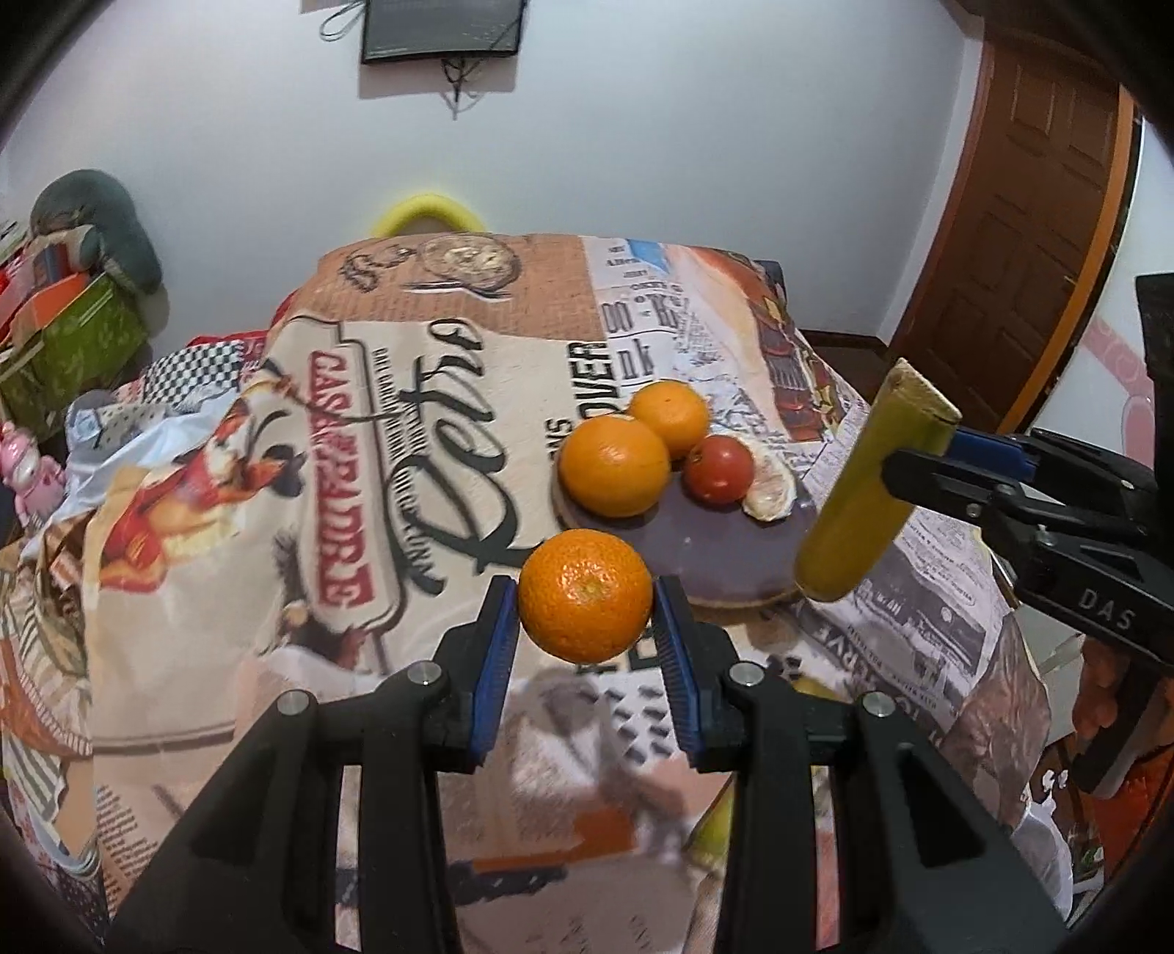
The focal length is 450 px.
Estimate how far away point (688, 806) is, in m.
0.170
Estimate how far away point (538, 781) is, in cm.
17.5
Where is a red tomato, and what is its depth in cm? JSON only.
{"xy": [719, 468], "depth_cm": 29.6}
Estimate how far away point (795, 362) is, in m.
0.480
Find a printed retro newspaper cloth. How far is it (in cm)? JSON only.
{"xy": [348, 514], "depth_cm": 26.6}
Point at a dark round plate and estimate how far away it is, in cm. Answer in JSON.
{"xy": [731, 561], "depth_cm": 27.6}
